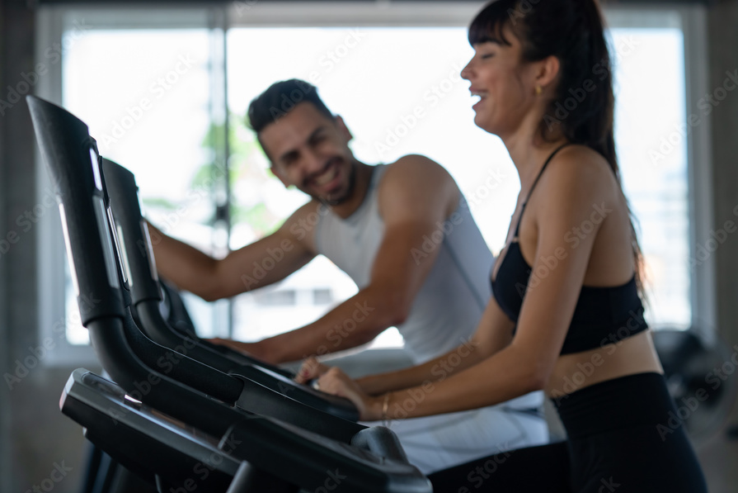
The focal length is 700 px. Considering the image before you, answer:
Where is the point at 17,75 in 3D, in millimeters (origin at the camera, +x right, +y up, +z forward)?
(-1741, 846, 3453)

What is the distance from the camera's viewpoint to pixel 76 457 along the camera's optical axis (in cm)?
338

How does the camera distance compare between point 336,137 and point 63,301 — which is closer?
point 336,137

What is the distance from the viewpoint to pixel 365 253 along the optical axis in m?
1.73

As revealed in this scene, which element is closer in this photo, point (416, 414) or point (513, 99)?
point (416, 414)

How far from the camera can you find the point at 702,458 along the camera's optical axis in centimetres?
358

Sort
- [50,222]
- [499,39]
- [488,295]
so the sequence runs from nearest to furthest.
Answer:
1. [499,39]
2. [488,295]
3. [50,222]

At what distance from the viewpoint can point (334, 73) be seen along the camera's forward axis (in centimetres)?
358

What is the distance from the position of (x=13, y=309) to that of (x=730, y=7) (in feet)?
13.0

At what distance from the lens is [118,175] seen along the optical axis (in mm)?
945

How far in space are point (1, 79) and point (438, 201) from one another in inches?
109

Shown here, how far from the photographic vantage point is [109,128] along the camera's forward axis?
354 cm

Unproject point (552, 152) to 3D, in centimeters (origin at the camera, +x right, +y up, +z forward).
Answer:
(30, 15, 114)

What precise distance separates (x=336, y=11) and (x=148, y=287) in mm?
2935

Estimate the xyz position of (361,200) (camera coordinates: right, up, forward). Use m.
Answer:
(-0.02, 0.12, 1.77)

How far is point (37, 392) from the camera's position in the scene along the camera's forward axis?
3390 mm

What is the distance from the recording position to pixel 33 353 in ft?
11.2

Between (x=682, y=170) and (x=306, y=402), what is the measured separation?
3361 millimetres

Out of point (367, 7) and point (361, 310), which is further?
point (367, 7)

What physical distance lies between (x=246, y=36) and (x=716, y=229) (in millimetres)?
2633

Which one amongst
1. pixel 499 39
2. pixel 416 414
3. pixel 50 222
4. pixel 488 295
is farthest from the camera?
pixel 50 222

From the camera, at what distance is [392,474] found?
499mm

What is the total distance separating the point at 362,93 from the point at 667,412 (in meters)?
2.78
